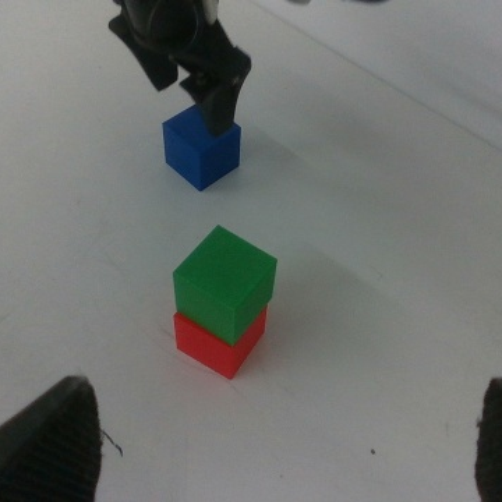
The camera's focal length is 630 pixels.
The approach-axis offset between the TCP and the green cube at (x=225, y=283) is 0.27 m.
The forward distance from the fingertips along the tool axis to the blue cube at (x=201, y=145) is 0.44 m.
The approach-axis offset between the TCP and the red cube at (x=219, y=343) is 0.29 m.
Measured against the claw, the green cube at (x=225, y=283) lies left.
